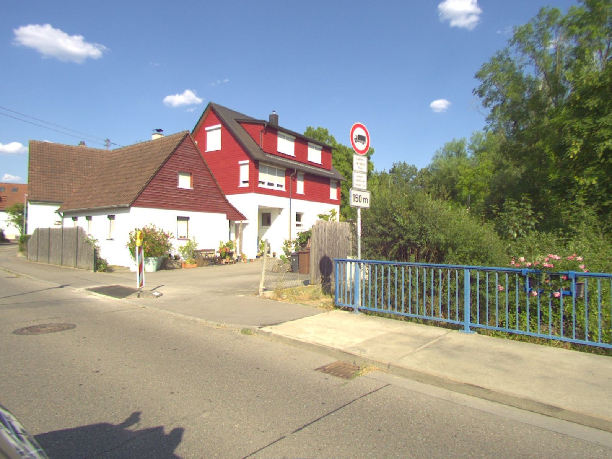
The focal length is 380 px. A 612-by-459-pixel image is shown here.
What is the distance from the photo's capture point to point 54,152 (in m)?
36.1

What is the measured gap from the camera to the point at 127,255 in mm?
17904

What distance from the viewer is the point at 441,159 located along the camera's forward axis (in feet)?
166

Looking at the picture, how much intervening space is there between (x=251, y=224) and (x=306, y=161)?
7.81 metres

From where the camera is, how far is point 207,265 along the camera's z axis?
67.9 ft

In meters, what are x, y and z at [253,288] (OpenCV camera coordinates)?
(-1.66, 1.82, 12.20)

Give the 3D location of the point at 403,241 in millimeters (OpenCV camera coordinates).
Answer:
(1962, 231, 7667)

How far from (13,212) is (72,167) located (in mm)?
49863

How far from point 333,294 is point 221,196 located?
12.9m

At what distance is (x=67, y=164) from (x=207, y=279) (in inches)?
1127

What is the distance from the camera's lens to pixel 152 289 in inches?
464

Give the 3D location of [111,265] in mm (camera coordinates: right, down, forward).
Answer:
(-9514, 1716, 18711)

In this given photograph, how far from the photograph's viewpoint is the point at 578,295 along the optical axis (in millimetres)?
4889

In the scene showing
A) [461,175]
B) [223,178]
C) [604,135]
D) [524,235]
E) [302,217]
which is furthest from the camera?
[461,175]

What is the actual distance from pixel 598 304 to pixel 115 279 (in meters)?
15.3

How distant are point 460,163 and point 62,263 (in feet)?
143

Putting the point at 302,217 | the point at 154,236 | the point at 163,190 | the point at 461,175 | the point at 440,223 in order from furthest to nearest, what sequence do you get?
the point at 461,175
the point at 302,217
the point at 163,190
the point at 154,236
the point at 440,223

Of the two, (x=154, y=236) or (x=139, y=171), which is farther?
(x=139, y=171)

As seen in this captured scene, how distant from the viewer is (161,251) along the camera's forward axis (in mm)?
17402

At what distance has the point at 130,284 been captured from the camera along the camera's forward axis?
13.4 metres

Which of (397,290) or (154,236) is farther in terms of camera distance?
(154,236)

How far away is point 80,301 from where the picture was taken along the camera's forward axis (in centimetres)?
982

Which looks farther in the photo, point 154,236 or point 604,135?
point 154,236
